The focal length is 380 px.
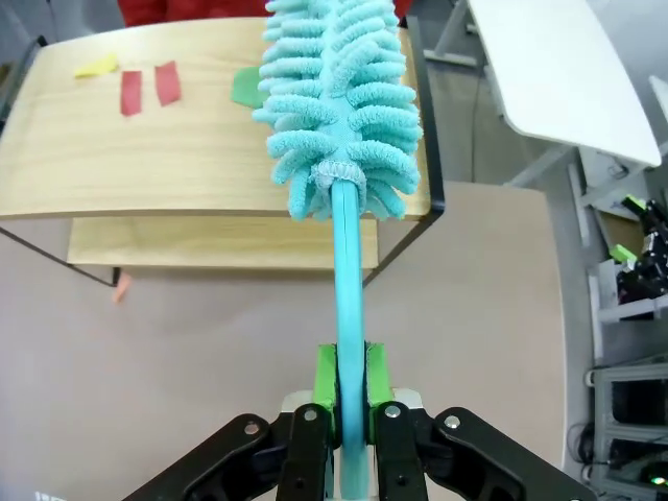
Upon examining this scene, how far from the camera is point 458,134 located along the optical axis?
171.3 centimetres

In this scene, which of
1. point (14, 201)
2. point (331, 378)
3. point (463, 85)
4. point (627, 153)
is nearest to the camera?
point (331, 378)

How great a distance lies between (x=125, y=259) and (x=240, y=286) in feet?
0.67

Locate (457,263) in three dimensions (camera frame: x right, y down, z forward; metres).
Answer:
(0.206, 0.011, 0.635)

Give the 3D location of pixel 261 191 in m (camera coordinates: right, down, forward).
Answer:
(-0.054, -0.046, 0.259)

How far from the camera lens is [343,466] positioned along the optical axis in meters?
0.12

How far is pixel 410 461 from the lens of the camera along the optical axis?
0.284 ft

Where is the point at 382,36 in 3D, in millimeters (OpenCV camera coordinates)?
(17, -84, 127)

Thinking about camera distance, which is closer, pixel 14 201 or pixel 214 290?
pixel 14 201

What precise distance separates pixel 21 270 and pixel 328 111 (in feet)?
2.35

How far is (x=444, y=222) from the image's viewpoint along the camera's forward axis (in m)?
0.65

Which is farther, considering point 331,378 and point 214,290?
point 214,290

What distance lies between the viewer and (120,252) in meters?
0.41

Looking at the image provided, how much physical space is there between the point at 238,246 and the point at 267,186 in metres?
0.18

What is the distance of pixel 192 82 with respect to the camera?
0.28 meters

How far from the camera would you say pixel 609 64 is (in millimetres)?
903

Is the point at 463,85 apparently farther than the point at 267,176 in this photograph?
Yes

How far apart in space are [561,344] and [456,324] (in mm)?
233

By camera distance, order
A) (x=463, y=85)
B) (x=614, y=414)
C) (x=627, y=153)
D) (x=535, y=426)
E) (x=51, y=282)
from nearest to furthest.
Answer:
(x=51, y=282), (x=535, y=426), (x=627, y=153), (x=614, y=414), (x=463, y=85)

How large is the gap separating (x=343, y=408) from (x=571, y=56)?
1.21m

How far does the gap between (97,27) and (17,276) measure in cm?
209.3

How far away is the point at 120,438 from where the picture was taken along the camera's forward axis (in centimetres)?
48.9

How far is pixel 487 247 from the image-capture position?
2.136ft
